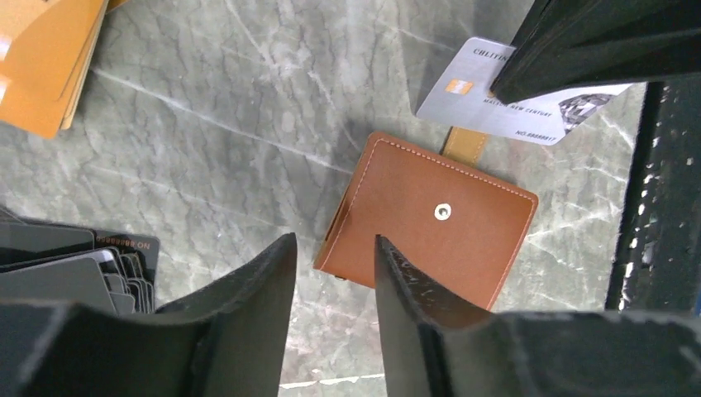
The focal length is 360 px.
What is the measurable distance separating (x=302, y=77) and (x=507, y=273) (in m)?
0.15

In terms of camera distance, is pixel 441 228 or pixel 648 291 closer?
pixel 441 228

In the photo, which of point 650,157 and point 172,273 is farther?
point 650,157

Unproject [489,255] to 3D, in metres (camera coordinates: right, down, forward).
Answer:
(0.076, 0.030, 0.194)

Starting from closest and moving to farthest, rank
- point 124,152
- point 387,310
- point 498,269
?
1. point 387,310
2. point 124,152
3. point 498,269

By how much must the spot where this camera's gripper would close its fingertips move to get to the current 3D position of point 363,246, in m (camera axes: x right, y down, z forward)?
(0.013, 0.006, 0.035)

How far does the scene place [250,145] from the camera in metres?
0.18

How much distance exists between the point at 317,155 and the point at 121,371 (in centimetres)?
15.0

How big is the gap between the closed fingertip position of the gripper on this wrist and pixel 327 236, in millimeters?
36

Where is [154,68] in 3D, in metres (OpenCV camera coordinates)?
(-0.090, -0.061, 0.163)

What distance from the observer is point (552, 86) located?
149 mm

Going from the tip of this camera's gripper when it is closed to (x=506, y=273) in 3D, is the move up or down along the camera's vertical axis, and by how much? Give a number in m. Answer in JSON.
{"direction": "down", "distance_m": 0.023}

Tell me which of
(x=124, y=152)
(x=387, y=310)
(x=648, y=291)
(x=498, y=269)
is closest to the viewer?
(x=387, y=310)

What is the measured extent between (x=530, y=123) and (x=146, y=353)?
19.0cm

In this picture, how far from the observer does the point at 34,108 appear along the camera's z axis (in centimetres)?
14.7

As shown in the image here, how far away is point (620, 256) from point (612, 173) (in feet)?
0.19

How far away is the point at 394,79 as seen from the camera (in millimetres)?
181

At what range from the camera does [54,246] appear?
169 millimetres

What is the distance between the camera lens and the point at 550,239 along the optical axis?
0.22 m

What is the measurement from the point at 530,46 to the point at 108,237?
0.21 meters

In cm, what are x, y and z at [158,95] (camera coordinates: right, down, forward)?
(-9.0, -4.9, 16.6)

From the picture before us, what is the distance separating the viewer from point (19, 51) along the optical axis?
0.14m

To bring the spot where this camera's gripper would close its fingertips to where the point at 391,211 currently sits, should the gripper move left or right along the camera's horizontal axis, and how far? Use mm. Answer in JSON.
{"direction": "right", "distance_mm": 27}

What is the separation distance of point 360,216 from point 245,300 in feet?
0.35

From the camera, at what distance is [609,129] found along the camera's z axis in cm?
20.7

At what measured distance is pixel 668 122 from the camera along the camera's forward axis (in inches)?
8.33
